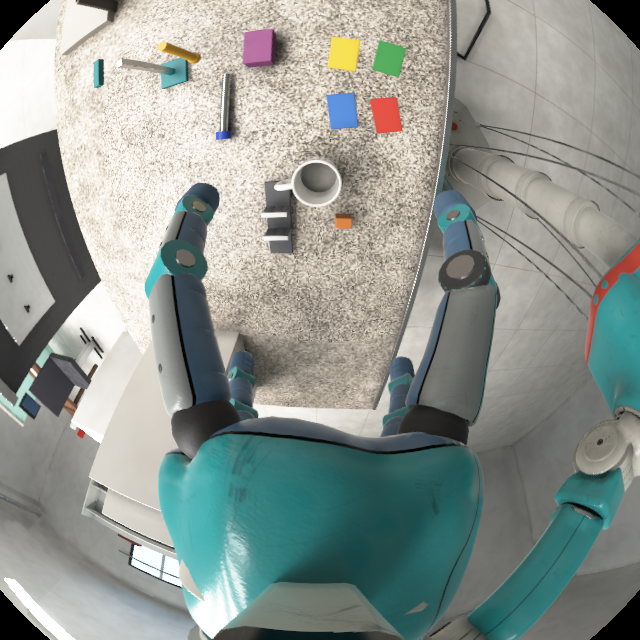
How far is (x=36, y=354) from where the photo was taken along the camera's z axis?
859 mm

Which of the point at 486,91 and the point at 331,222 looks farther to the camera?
the point at 486,91

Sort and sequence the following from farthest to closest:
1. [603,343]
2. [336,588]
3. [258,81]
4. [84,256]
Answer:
1. [84,256]
2. [258,81]
3. [603,343]
4. [336,588]

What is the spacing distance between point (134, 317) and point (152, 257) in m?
0.288

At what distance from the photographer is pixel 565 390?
266.3 centimetres

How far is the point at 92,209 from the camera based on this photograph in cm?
43.7

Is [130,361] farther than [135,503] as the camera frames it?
Yes

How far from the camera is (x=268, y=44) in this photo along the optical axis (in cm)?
22.8

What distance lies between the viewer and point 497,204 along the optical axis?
1.129 metres

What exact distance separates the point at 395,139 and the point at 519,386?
3.390 meters

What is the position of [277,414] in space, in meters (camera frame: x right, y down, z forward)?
(-0.504, 1.122, 2.823)

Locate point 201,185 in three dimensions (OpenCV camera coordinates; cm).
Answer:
(-4.7, -5.3, 8.3)

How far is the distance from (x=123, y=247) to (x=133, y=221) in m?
0.097

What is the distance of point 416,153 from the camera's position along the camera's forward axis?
1.259 feet

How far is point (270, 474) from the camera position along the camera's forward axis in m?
0.028

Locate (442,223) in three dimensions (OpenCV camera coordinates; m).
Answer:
(0.043, -0.034, 0.076)

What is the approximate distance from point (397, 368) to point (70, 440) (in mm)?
8154

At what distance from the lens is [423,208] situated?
1.507 feet

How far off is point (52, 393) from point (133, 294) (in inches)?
104.35

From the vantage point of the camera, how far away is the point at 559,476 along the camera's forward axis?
8.229ft

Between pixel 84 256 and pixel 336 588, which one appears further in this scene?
pixel 84 256

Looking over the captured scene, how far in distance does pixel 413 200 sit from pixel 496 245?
1.304 meters

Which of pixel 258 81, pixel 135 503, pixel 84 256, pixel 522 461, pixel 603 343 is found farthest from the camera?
pixel 522 461
